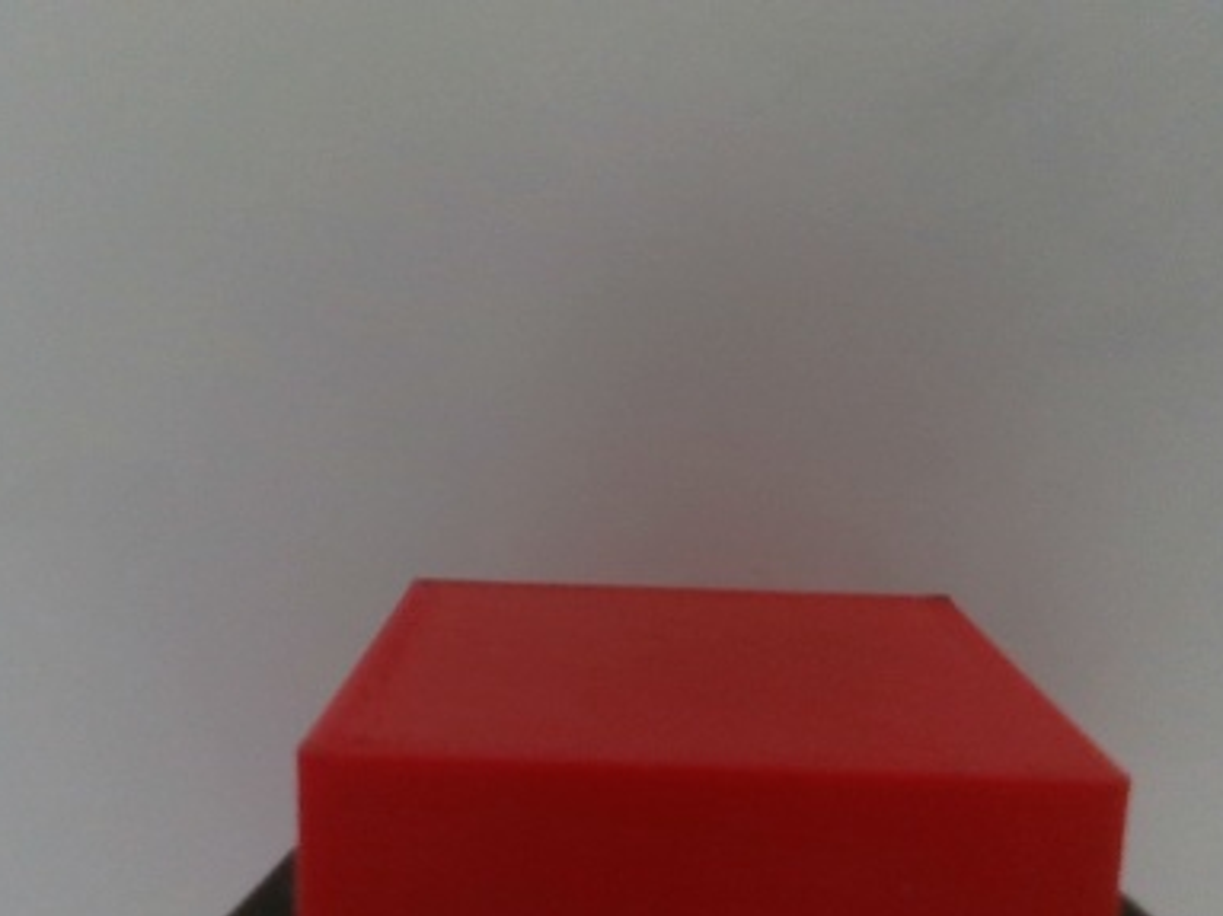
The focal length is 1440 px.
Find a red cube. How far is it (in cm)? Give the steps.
Location: (713, 818)
Opposite edges: (298, 864), (1116, 864)
Apparent size = 1116 − 298 = 818 px
True size ≈ 5.2 cm
Distance = focal length × true size ÷ apparent size = 1440 × 5.2 ÷ 818 = 9.2 cm
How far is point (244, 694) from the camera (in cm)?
17.7
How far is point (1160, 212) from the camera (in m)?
0.162
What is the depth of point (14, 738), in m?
0.179
